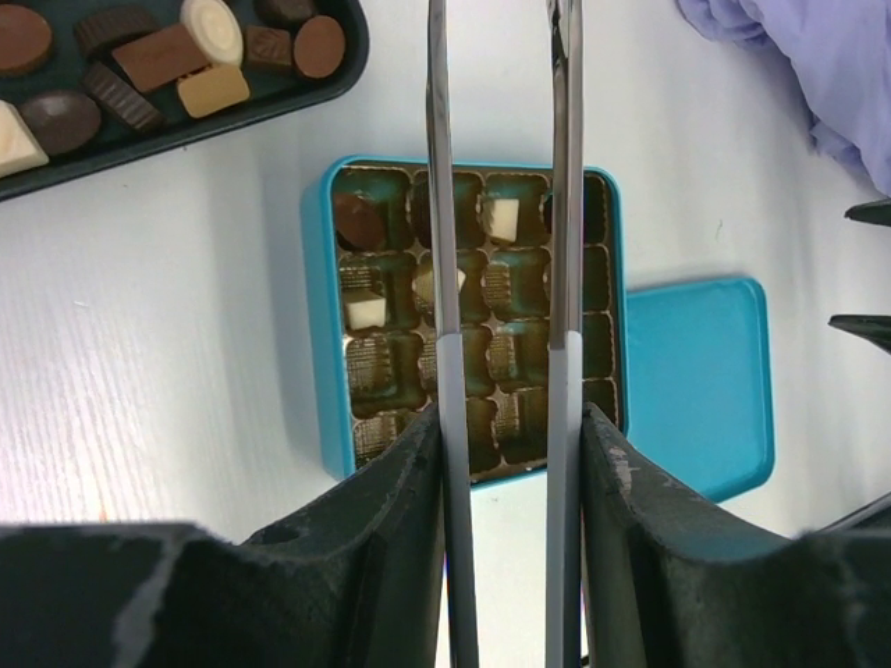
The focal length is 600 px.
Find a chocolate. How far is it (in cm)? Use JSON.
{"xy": [164, 56], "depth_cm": 28.6}
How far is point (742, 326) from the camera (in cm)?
52.2
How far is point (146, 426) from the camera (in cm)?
30.4
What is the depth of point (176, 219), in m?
0.306
